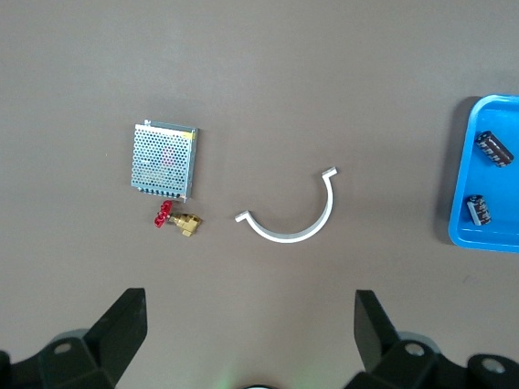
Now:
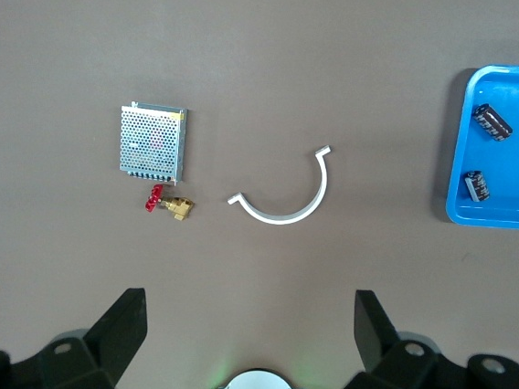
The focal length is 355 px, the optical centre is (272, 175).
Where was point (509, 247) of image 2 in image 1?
[509, 270]
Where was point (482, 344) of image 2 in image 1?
hidden
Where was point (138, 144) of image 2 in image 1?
[150, 162]
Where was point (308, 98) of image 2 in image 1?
[316, 121]
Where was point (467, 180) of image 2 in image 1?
[469, 204]
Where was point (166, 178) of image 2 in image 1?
[176, 195]
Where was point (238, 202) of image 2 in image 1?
[245, 220]
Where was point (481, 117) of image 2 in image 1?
[483, 143]
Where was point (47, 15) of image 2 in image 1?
[66, 36]
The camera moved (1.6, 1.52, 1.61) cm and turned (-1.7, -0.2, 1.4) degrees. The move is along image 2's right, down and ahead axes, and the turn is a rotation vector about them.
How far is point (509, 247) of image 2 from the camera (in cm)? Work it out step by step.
Same point in image 1: (509, 270)
Lens distortion: small
With the camera's turn undone = (509, 270) rotated by (1.7, 0.2, -1.4) degrees = (511, 253)
Shift in y = 253 - 247 = 6 px, too small to triangulate
Estimated depth ~ 63.8 cm
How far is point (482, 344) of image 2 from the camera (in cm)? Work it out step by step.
Same point in image 1: hidden, so can't triangulate
Estimated depth ~ 68.4 cm
